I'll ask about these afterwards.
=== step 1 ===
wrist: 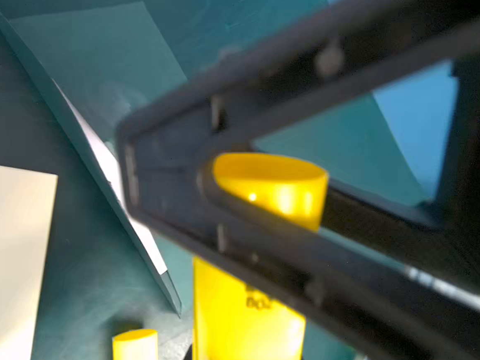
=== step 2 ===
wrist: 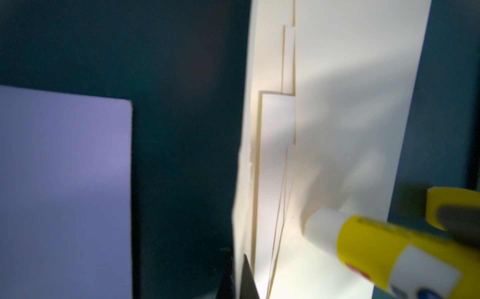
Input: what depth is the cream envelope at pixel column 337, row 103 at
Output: Around 0.100 m.
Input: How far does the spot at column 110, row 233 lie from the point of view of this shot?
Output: About 0.078 m from the camera.
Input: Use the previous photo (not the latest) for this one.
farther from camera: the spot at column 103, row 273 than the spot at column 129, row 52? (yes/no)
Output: No
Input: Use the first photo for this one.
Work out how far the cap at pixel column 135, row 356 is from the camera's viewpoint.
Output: About 0.165 m from the camera.
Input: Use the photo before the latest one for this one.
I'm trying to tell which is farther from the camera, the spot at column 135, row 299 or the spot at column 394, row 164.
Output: The spot at column 394, row 164 is further away.
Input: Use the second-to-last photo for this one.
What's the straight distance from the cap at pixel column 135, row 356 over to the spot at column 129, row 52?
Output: Around 0.203 m, point to point.
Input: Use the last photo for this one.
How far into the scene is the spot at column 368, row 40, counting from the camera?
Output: The spot at column 368, row 40 sits about 0.101 m away.
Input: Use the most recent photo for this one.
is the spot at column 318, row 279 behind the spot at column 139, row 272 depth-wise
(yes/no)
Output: Yes
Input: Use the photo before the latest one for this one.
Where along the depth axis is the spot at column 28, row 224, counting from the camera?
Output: 0.164 m from the camera.
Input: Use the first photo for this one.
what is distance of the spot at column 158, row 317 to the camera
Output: Depth: 0.192 m.
